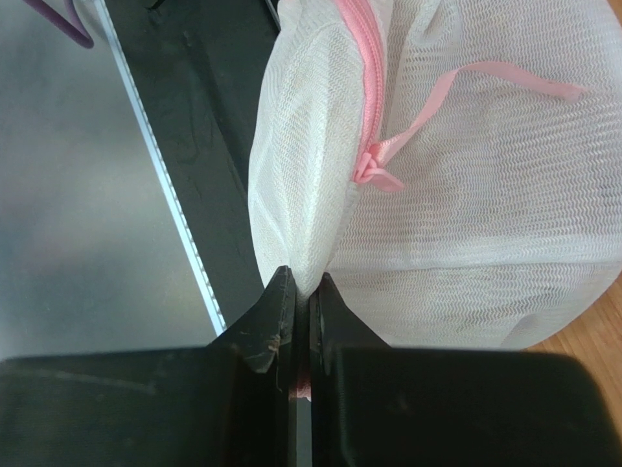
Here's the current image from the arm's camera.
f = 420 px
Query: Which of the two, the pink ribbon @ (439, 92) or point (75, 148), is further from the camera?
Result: That would be point (75, 148).
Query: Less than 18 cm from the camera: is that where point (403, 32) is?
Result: Yes.
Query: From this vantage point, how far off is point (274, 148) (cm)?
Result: The depth is 12.7 cm.
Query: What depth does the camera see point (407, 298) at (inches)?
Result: Roughly 5.5 in.
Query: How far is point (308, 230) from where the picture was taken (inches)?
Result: 4.5 in or so.
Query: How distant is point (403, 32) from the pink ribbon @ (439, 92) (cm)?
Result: I get 2.2 cm.
